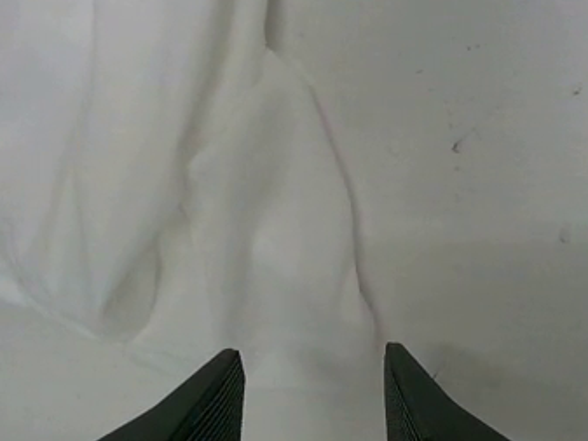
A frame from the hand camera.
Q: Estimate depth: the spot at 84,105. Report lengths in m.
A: 0.225 metres.
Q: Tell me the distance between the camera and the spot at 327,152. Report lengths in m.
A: 0.186 metres.
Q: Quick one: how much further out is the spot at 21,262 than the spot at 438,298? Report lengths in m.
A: 0.070 metres.
